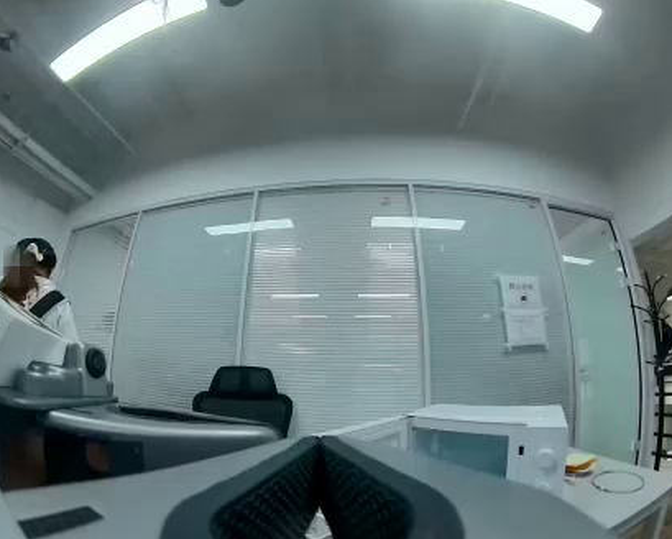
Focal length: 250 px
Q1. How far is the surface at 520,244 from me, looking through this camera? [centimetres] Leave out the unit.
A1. 150.9

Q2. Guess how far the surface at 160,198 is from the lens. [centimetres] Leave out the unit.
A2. 184.5

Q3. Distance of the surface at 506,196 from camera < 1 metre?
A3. no

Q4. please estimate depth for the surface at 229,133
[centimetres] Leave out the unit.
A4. 203.3

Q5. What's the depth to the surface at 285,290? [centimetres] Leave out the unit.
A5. 146.2

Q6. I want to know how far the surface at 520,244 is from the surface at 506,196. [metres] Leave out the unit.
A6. 0.398

